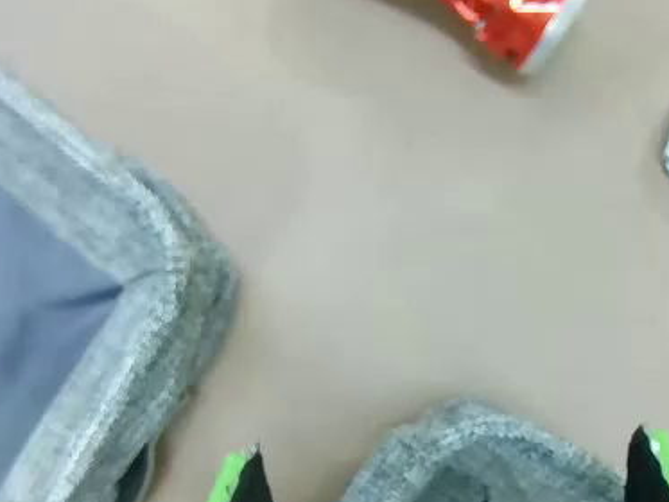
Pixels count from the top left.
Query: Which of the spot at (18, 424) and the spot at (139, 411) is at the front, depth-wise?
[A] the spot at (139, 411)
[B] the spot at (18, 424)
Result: [A] the spot at (139, 411)
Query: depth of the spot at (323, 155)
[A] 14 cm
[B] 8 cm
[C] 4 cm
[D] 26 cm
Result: [D] 26 cm
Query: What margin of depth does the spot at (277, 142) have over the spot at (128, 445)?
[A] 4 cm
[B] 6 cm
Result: [B] 6 cm
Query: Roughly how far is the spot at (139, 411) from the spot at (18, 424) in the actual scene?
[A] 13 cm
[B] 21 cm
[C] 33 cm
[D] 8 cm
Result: [D] 8 cm
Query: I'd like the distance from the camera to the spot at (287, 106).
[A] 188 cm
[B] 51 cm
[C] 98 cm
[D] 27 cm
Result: [D] 27 cm
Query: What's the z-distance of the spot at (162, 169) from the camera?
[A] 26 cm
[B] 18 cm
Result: [A] 26 cm
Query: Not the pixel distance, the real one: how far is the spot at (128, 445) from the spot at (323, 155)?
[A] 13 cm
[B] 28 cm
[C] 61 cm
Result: [A] 13 cm
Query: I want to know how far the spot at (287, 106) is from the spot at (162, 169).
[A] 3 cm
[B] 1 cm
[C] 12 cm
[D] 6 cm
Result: [D] 6 cm
